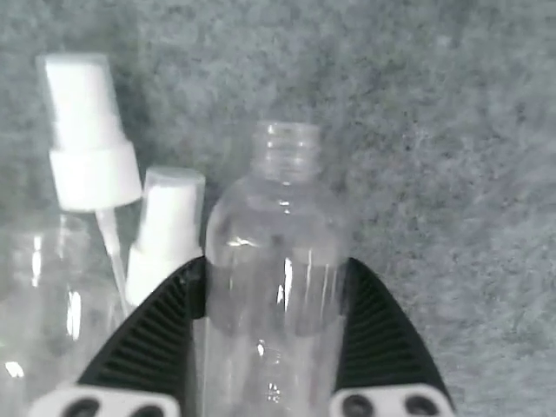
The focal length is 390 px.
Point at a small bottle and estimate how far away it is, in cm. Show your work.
Position in the image: (167, 242)
Opposite edges: (137, 235), (198, 241)
Size in pixels = sqrt((198 - 137)**2 + (241 - 235)**2) = 61 px
Physical size ~ 1.9 cm
Distance = focal length * physical size / size in pixels = 390 * 1.9 / 61 = 12.1 cm
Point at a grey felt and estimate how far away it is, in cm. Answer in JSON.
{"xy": [429, 95], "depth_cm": 12.6}
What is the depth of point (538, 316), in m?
0.149
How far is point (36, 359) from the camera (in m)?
0.146
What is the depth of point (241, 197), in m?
0.123
